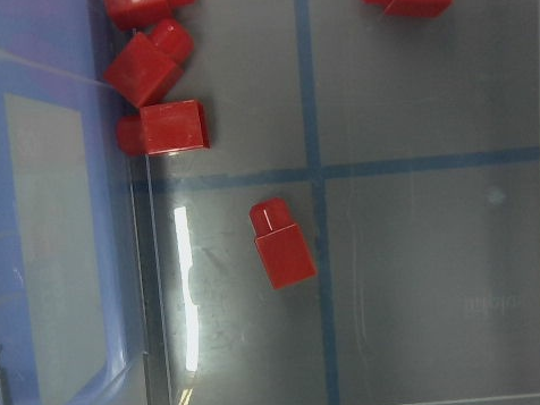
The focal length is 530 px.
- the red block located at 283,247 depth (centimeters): 35
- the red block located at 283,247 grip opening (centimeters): 3
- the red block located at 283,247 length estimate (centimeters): 6
